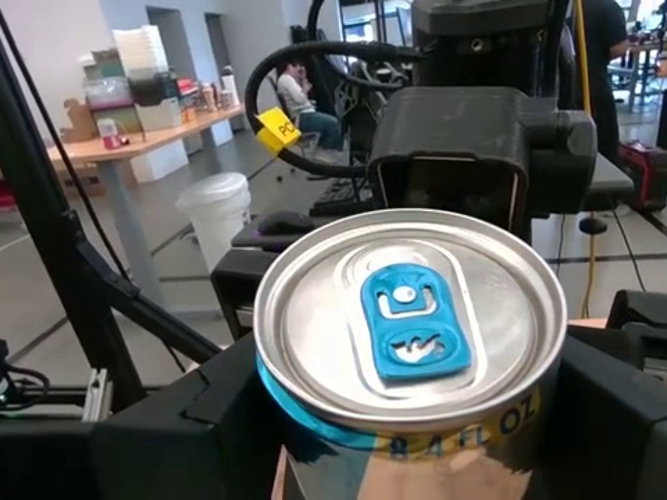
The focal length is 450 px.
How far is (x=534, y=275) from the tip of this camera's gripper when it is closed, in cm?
3.9

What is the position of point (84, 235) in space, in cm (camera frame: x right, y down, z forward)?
(-25.5, -1.5, 47.5)

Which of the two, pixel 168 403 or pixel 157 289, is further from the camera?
pixel 157 289

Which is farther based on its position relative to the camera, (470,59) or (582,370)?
(470,59)

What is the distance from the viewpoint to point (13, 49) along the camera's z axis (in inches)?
17.08

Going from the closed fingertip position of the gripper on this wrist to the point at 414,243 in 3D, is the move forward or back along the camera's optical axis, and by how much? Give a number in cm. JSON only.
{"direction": "back", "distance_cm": 2.2}

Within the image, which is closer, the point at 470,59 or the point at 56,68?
the point at 470,59

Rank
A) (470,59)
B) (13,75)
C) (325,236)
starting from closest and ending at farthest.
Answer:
(325,236), (470,59), (13,75)

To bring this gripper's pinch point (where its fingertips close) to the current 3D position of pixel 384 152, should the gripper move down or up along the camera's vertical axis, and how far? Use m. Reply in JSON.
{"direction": "up", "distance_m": 0.050}

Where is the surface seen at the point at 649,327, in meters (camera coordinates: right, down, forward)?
(0.099, 0.024, 0.133)

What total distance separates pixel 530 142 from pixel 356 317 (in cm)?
10.1

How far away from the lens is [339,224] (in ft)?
0.290

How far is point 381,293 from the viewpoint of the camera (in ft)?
0.256

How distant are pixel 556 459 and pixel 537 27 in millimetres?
164

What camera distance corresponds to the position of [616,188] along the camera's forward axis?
2.378 feet

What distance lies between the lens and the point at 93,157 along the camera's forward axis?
76.99 inches

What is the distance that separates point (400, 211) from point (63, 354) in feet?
8.817

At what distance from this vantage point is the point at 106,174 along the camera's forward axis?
224.0 cm

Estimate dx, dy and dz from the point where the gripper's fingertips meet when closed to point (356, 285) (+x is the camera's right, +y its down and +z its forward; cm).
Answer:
(-1.3, -1.3, -2.7)

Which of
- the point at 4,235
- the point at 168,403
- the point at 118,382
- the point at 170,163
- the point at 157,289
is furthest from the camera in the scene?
the point at 170,163

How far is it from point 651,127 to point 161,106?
3.706 meters

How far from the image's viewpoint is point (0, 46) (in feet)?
1.352

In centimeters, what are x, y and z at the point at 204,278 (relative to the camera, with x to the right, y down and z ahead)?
(-79.2, 17.8, 284.5)

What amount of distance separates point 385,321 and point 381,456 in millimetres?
20

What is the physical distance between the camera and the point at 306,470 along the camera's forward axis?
0.249 ft

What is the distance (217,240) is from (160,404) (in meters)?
2.668

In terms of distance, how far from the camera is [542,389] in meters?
0.067
